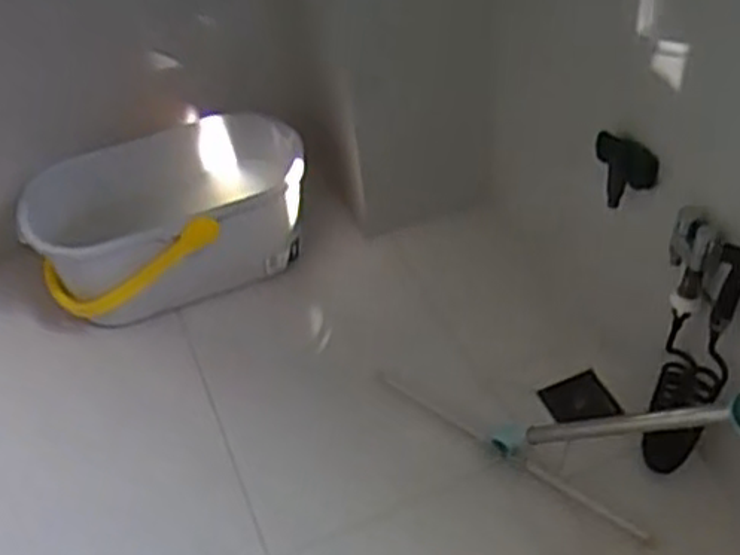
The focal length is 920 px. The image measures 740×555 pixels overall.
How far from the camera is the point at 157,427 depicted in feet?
4.958

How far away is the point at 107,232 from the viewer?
4.900ft

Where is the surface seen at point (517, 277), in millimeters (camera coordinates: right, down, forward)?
(244, 0, 1516)

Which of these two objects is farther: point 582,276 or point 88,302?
point 88,302

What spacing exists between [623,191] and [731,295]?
250 mm

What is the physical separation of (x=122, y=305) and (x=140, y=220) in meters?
0.182

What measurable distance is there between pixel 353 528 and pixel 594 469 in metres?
0.358

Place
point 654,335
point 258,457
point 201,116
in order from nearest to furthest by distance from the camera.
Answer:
point 654,335
point 258,457
point 201,116

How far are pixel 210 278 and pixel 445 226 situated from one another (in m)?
0.416

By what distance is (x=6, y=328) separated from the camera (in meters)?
1.642

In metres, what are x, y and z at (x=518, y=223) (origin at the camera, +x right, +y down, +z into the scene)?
(0.243, -0.087, 1.497)

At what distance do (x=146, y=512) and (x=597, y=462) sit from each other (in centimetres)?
67.8

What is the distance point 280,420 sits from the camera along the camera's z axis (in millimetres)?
1508

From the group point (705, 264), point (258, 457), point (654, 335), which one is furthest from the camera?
point (258, 457)

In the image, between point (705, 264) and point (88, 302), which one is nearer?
point (705, 264)

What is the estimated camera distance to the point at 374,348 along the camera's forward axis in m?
1.706

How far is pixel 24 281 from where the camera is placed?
5.575 feet

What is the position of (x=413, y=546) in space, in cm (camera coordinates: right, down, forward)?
(6.2, 38.4, 131.2)

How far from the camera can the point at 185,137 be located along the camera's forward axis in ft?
5.624

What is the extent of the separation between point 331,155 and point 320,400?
1.493 feet

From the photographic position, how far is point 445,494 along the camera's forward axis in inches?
53.11

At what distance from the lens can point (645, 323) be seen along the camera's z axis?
131.4 centimetres

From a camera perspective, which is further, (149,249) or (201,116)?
(201,116)
